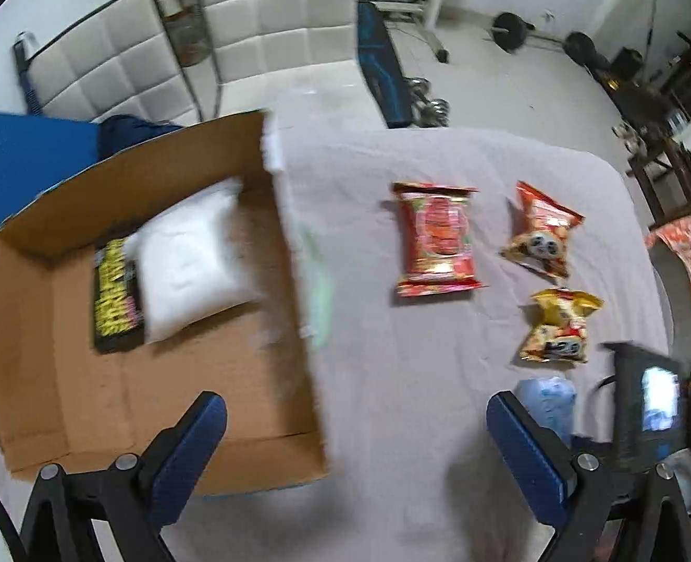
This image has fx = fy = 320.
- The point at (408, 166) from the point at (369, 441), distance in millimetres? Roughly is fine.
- around 274 millimeters
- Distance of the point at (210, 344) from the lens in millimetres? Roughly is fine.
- around 269 millimeters
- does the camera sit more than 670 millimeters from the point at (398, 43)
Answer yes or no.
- yes
